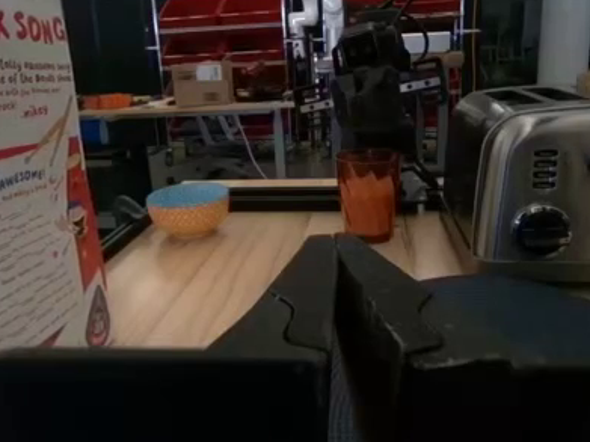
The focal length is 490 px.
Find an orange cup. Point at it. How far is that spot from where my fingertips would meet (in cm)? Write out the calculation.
Where the fingertips would meet: pixel (341, 260), depth ~ 11.0 cm
Orange cup: pixel (367, 193), depth ~ 63.5 cm
Forward = object depth - fingertip depth = 63.5 - 11.0 = 52.5 cm
Right of the fingertips ~ 8.2 cm
Down from the fingertips ~ 0.5 cm
Straight-line distance = sqrt(forward**2 + right**2 + down**2) = sqrt(52.5**2 + 8.2**2 + 0.5**2) = 53.1 cm
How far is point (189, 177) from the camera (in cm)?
430.0
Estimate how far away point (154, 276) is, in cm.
59.3
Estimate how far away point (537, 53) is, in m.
5.281
